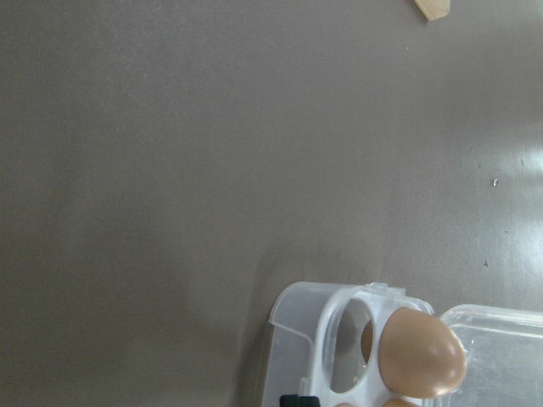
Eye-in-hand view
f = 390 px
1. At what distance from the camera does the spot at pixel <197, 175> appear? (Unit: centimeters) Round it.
16 cm
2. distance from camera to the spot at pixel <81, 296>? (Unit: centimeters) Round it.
13 cm
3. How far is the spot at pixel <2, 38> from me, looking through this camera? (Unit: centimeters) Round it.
12 cm
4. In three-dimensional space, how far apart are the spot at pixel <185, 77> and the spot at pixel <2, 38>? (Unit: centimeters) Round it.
6 cm
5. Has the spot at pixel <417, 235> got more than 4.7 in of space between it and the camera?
yes
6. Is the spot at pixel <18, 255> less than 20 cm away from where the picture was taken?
yes
